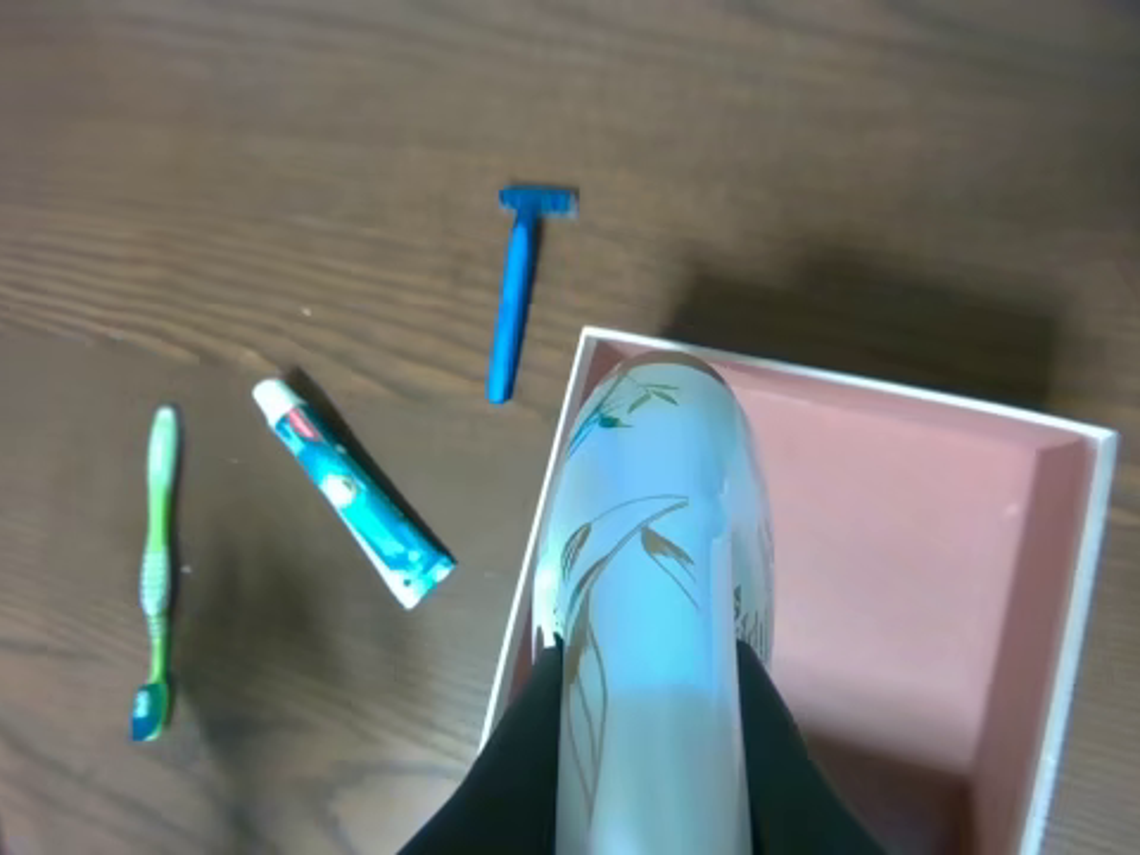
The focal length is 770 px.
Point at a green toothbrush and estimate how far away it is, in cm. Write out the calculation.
Position in the image: (150, 701)
Endpoints: (150, 740), (170, 406)
Span in pixels = sqrt((170 - 150)^2 + (740 - 406)^2) = 335 px
Real span ≈ 18.5 cm
Distance from the camera = focal length * real span / span in pixels = 770 * 18.5 / 335 = 42.5 cm
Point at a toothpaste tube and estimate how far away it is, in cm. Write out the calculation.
Position in the image: (409, 559)
Endpoints: (255, 397), (433, 588)
Span in pixels = sqrt((433 - 255)^2 + (588 - 397)^2) = 261 px
Real span ≈ 14.4 cm
Distance from the camera = focal length * real span / span in pixels = 770 * 14.4 / 261 = 42.5 cm
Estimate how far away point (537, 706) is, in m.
0.076
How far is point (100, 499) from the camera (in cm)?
45.8
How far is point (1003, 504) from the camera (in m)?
0.339
